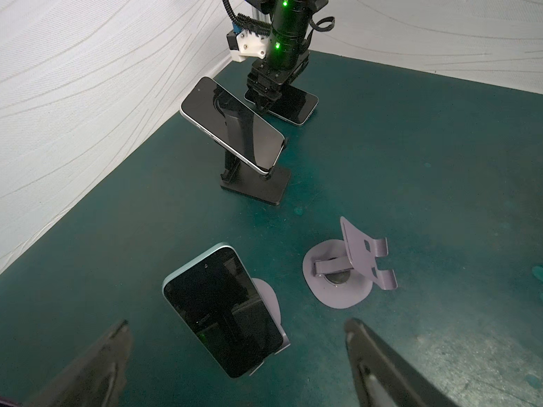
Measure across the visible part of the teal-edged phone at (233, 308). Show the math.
True size ≈ 7.0 cm
Edges: (195, 334), (259, 292)
Apparent size = √((259 − 195)² + (334 − 292)²) = 77 px
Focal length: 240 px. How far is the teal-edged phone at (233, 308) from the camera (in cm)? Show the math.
Depth = focal length × true size ÷ apparent size = 240 × 7.0 ÷ 77 = 21.8 cm
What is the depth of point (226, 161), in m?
0.399
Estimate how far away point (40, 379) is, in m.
0.328
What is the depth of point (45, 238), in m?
0.457
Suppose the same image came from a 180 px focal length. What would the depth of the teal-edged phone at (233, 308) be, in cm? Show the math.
Depth = focal length × true size ÷ apparent size = 180 × 7.0 ÷ 77 = 16.4 cm
